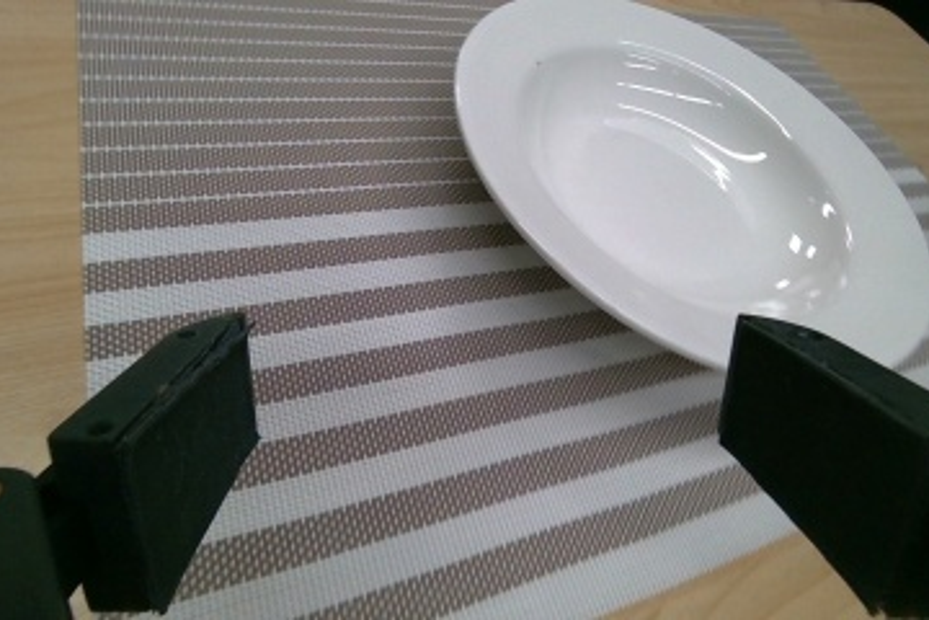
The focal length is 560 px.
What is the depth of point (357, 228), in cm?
20.4
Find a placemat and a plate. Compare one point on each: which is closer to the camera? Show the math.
Placemat: pixel (489, 476), depth ≈ 16.7 cm
Plate: pixel (690, 187), depth ≈ 26.1 cm
Comparison: 16.7 < 26.1
Closer to the camera: placemat
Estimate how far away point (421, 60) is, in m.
0.27
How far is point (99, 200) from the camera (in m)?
0.18
